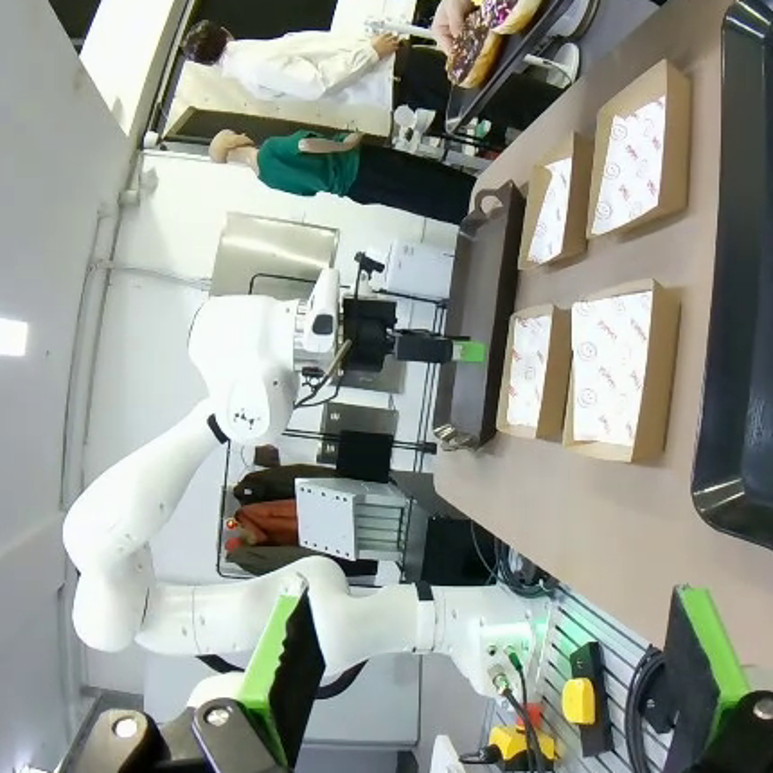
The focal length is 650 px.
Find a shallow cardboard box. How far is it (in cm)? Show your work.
Position in the image: (540, 430)
Opposite edges: (527, 437), (544, 305)
Apparent size = sqrt((544 - 527)**2 + (437 - 305)**2) = 133 px
Real size ~ 14.6 cm
Depth = focal length * real size / apparent size = 650 * 14.6 / 133 = 71.4 cm
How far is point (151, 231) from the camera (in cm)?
395.4
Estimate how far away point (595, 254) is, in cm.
65.2
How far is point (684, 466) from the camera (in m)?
0.473
